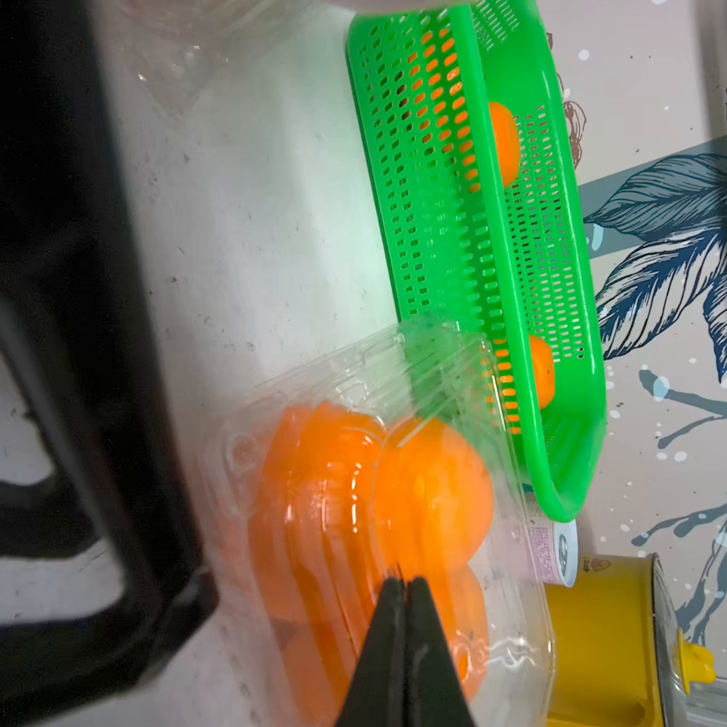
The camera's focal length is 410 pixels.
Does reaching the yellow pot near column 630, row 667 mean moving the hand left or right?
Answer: right
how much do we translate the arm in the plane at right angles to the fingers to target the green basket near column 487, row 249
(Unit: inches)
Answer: right 1.9, then up 1.3
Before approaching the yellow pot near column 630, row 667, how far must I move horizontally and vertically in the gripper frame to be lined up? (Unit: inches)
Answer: right 7.4, then down 10.9
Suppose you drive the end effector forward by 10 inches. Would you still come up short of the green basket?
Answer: no
